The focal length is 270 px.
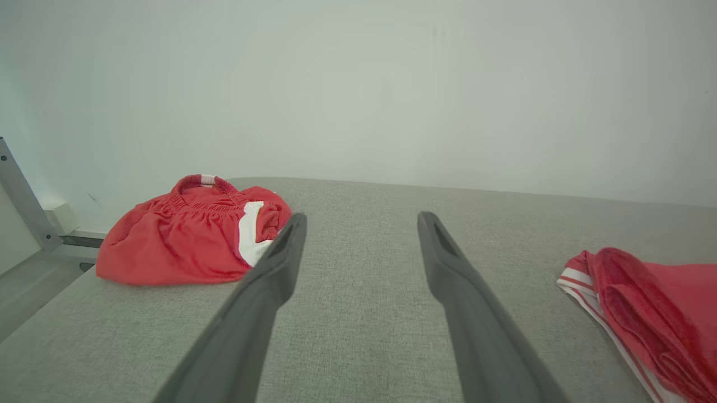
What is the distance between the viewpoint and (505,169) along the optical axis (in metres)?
0.608

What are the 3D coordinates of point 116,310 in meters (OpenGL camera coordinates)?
(-0.217, -0.087, -0.232)

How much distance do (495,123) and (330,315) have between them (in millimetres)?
536

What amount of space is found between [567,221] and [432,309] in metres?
0.270

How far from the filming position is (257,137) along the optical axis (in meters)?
0.608

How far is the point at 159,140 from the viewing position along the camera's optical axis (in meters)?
0.624

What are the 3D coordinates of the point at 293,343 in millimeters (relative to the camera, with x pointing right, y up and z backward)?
(-50, -100, -207)

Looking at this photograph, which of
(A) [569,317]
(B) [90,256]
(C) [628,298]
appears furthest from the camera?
(B) [90,256]

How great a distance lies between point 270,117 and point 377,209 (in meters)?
0.367

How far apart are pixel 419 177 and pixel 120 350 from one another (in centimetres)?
56.9

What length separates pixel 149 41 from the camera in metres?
0.533

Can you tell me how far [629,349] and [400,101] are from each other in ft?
1.670

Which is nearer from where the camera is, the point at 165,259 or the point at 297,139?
the point at 165,259

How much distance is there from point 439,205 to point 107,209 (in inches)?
34.19

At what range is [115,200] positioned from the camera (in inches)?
27.66

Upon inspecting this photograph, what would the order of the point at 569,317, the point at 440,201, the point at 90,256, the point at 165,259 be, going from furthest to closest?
1. the point at 90,256
2. the point at 440,201
3. the point at 165,259
4. the point at 569,317

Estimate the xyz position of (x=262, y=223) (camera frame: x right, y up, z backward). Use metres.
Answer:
(-0.095, -0.010, -0.267)

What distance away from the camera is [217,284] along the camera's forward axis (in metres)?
0.252

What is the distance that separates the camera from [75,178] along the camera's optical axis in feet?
2.230

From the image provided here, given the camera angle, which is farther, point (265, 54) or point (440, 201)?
point (265, 54)

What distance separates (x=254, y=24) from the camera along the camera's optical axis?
1.677 ft

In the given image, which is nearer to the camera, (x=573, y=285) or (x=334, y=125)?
(x=573, y=285)

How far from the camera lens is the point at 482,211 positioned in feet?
1.246
